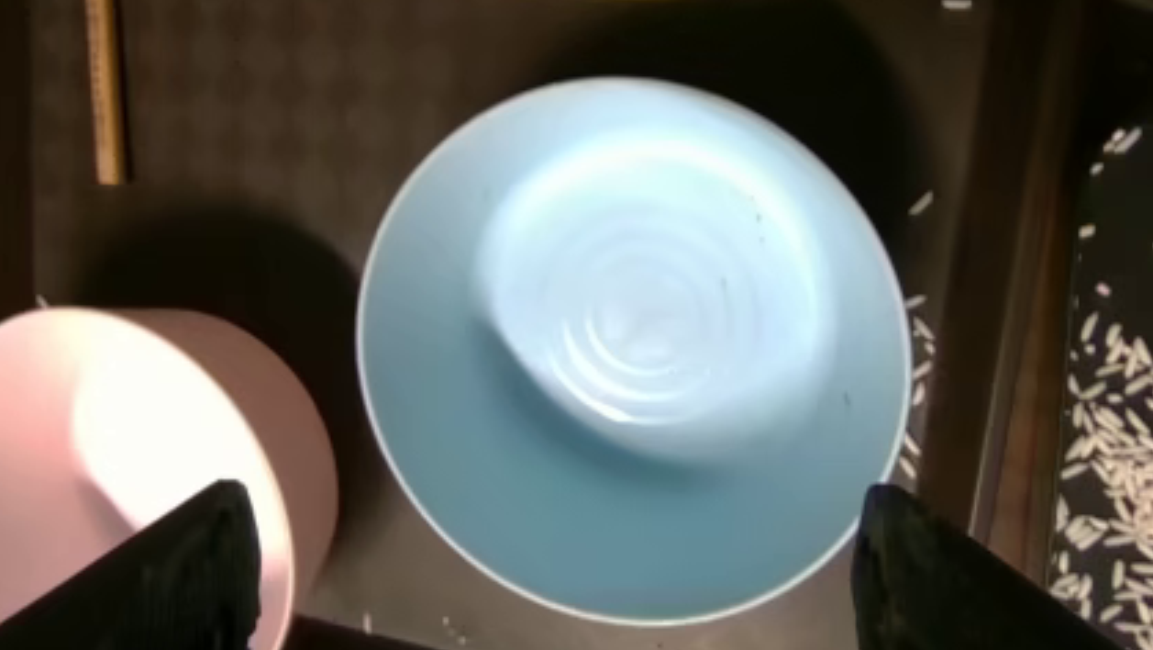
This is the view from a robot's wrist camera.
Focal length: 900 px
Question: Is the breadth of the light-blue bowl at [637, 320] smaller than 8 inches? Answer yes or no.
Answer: yes

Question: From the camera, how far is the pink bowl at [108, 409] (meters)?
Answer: about 0.287 meters

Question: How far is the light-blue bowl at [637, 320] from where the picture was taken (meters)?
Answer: about 0.235 meters

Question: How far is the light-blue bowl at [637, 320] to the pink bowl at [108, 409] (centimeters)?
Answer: about 17.6 centimeters

